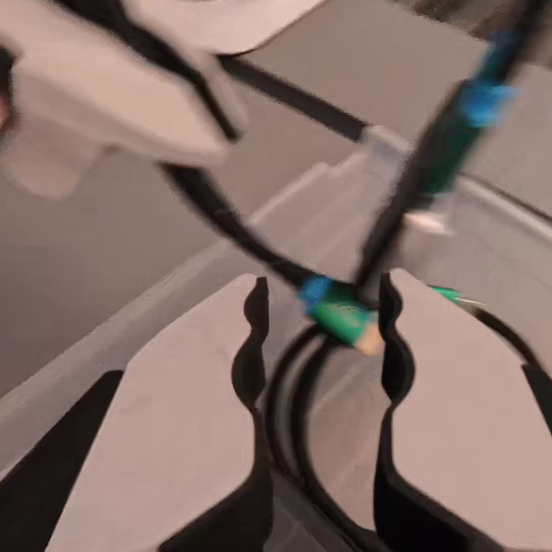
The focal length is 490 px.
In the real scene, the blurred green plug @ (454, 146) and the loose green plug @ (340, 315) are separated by 77 mm, point to point.
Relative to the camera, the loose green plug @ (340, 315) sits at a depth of 181 mm.
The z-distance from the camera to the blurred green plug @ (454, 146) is 125 mm.
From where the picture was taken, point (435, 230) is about 143 mm away.
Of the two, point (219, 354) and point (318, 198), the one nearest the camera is point (219, 354).
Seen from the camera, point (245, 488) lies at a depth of 70 mm.
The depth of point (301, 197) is 226 mm.
